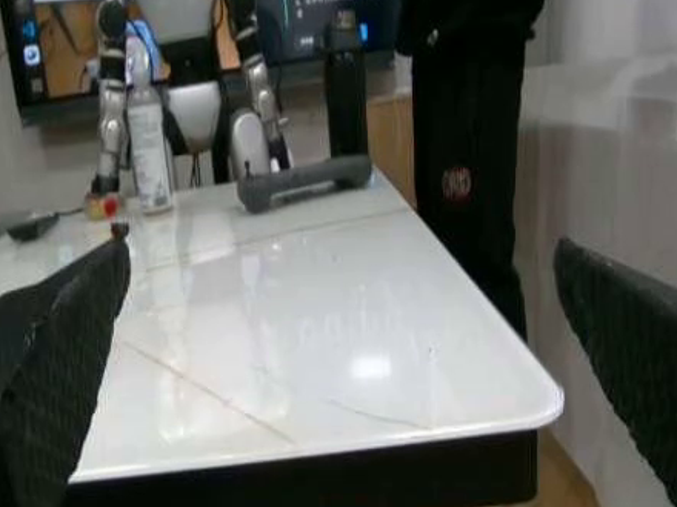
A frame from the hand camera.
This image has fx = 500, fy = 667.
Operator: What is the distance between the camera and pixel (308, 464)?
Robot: roughly 10.6 in
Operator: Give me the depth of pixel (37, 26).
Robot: roughly 90.6 in
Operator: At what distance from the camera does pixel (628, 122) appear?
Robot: roughly 44.9 in
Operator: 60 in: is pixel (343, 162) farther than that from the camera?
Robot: nope
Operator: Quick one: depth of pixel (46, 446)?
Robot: roughly 3.1 in
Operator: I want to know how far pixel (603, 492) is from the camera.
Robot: roughly 50.4 in
